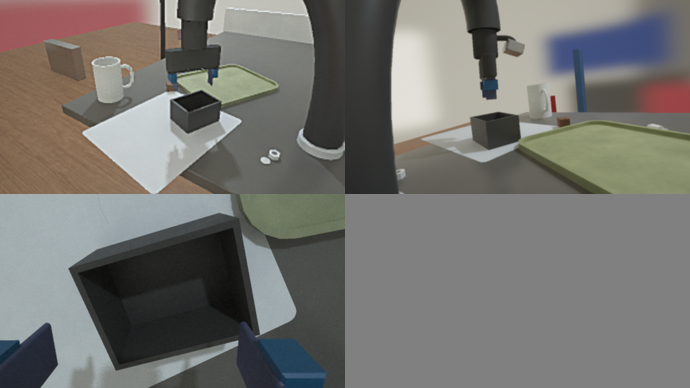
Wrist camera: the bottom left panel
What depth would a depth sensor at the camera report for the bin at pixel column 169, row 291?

20.6 centimeters

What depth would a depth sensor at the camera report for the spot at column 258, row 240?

19.4 centimeters

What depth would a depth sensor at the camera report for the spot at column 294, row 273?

20.5 centimeters

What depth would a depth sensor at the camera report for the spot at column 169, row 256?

19.6 centimeters

